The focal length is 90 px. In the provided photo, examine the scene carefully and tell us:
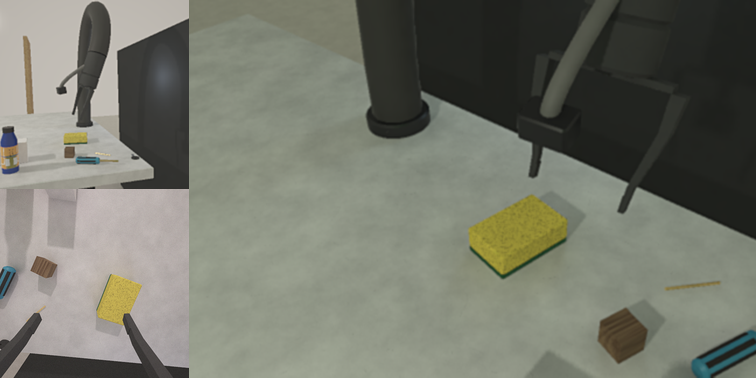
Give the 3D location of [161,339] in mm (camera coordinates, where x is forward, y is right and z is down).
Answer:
(231, 169, 140)

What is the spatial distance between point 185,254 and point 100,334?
25.8cm

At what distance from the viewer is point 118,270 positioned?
19.4 cm

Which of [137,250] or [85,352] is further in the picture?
[85,352]

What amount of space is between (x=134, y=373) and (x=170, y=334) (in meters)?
0.470

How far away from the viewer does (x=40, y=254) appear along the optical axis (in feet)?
0.575

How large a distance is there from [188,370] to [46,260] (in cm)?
101.5

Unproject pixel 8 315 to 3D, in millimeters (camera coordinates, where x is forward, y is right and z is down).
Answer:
(188, -184, 69)

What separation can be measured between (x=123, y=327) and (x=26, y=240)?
10.92 inches

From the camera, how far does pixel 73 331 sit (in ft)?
0.679

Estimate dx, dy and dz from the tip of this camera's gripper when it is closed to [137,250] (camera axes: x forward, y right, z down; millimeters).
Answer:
(104, 101, -101)

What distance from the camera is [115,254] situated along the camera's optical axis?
18.8 cm

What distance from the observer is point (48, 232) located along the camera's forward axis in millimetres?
171

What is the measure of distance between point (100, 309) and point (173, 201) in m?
0.256

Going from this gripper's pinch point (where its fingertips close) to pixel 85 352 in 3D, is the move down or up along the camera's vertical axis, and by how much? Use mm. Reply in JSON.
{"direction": "down", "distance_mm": 134}

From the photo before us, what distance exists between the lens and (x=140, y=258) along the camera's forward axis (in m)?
0.194

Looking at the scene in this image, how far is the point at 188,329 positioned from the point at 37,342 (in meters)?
0.368

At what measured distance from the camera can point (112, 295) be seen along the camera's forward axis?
168mm

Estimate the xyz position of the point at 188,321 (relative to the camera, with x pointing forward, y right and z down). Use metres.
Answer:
(0.230, 0.231, 0.095)

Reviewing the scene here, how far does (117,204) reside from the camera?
17.4cm

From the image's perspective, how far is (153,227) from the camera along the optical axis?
187 mm
